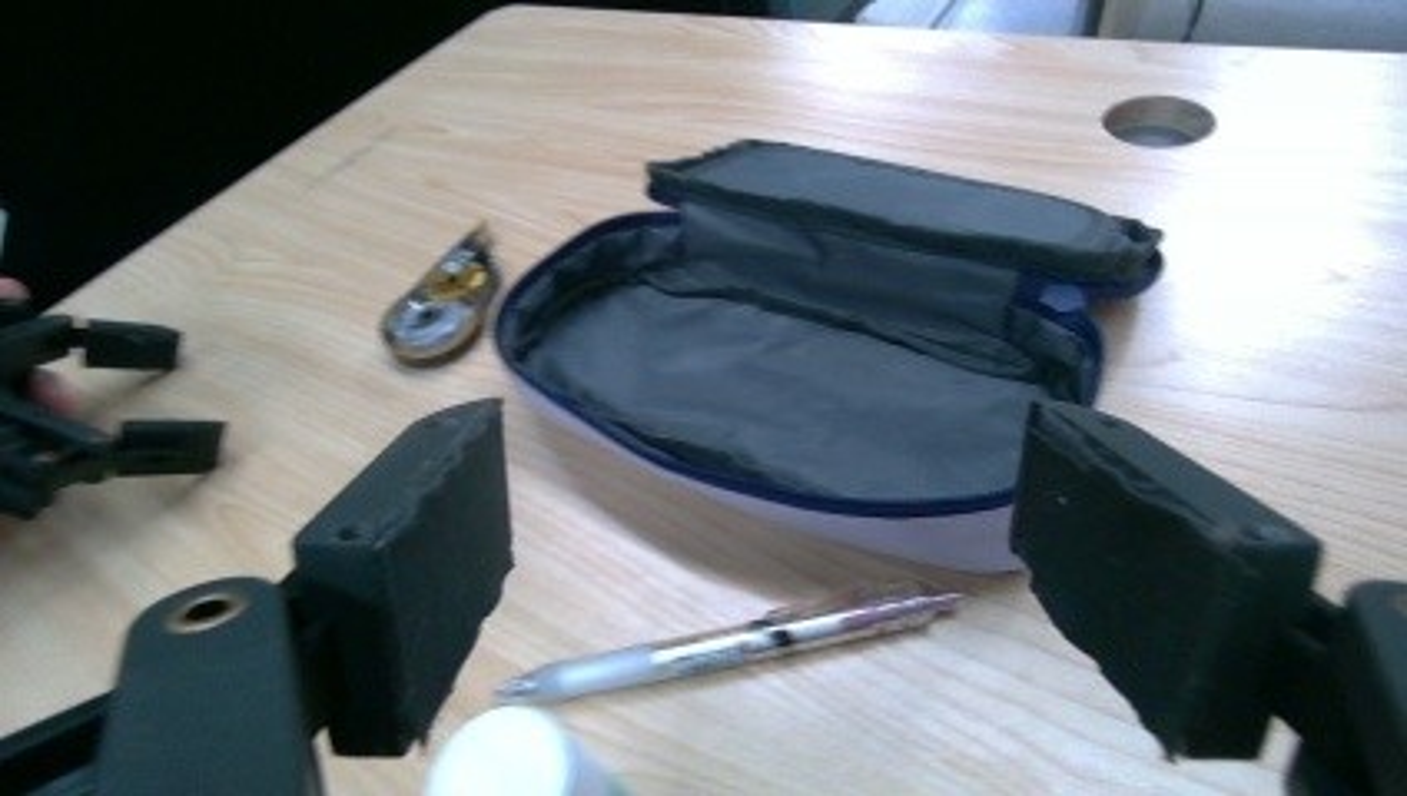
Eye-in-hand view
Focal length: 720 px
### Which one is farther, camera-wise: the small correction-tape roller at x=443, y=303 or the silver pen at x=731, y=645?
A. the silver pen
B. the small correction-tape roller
B

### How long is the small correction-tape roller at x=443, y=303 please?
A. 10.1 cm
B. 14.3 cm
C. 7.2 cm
C

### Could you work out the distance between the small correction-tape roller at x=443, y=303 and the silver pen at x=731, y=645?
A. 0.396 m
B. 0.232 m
B

